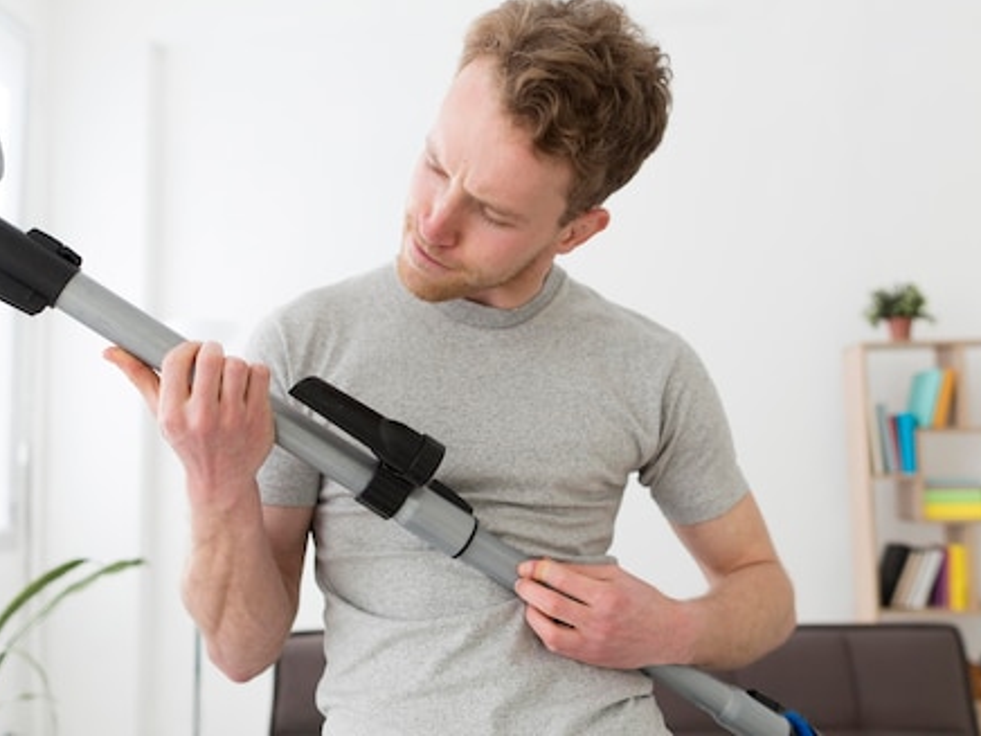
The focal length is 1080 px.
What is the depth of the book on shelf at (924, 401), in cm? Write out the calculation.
Opposite edges: (933, 367), (921, 426)
True span ≈ 19.5 cm
Span in the image = √((933 - 921)² + (426 - 367)²) = 60 px
Depth = focal length · true span / span in the image = 1080 · 19.5 / 60 = 351.0 cm
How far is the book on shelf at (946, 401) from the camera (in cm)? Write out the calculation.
Opposite edges: (951, 368), (939, 428)
True span ≈ 19.8 cm
Span in the image = √((951 - 939)² + (428 - 368)²) = 61 px
Depth = focal length · true span / span in the image = 1080 · 19.8 / 61 = 350.6 cm
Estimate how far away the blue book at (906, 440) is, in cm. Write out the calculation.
Opposite edges: (905, 412), (909, 474)
True span ≈ 20.3 cm
Span in the image = √((909 - 905)² + (474 - 412)²) = 62 px
Depth = focal length · true span / span in the image = 1080 · 20.3 / 62 = 353.6 cm
